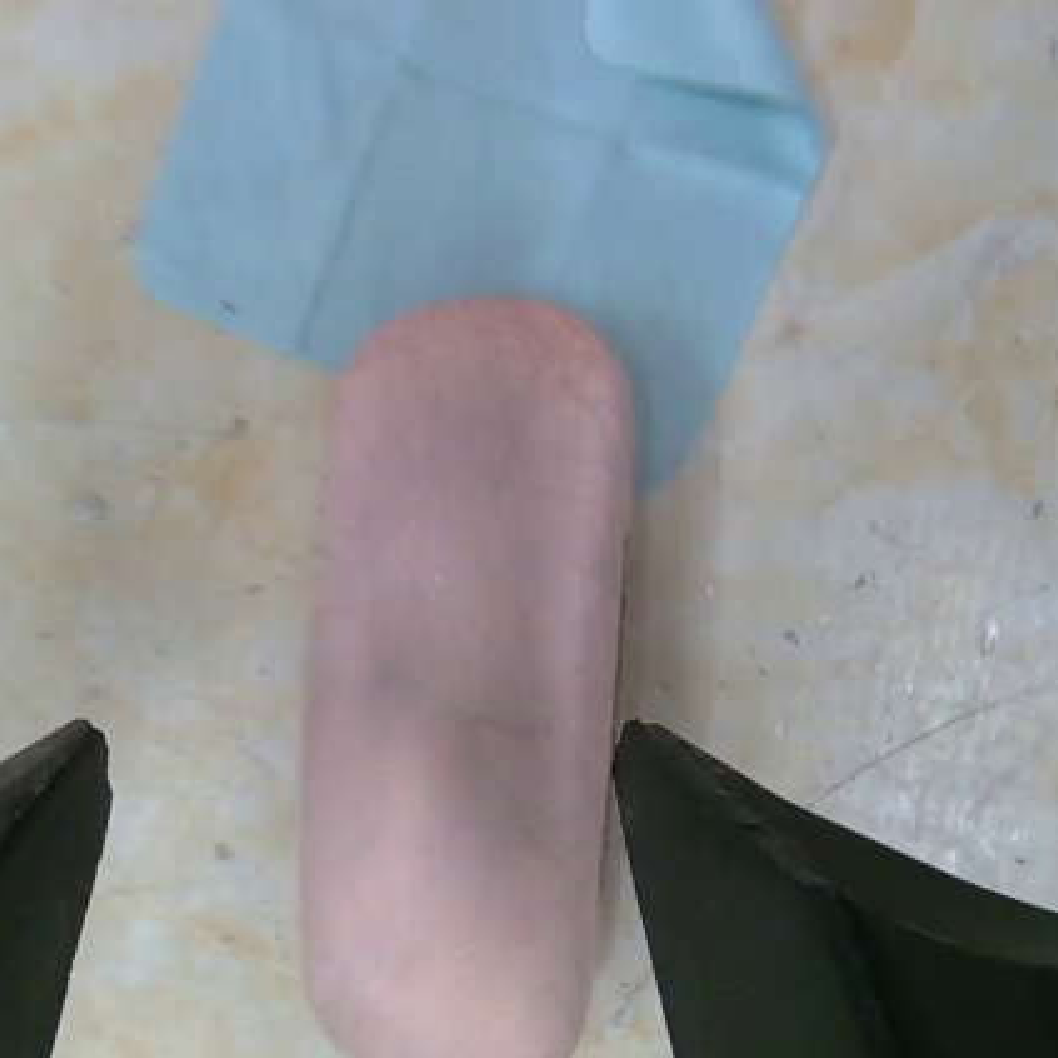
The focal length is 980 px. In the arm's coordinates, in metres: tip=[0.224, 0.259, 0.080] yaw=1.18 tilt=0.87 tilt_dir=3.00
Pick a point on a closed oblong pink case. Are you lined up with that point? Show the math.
Closed oblong pink case: pixel (466, 626)
Where the gripper would land if lowered straight down: (429, 708)
Gap right in the image ≈ 0.007 m
Gap up in the image ≈ 0.016 m
Image right, in the arm's axes = (cos(yaw), sin(yaw)) = (cos(1.18), sin(1.18)) = (0.381, 0.925)
Image up, in the arm's axes = (-sin(yaw), cos(yaw)) = (-0.925, 0.381)
Move = gap right × image right + gap up × image up = 0.007 × (0.381, 0.925) + 0.016 × (-0.925, 0.381) = (-0.012, 0.013) m
Goal = tip + move = (0.224, 0.259) + (-0.012, 0.013) = (0.212, 0.272) m
Length of the move = √((-0.012)² + 0.013²) = 0.018 m
Lined up (within 0.02 m)? 0.018 < 0.02, so yes
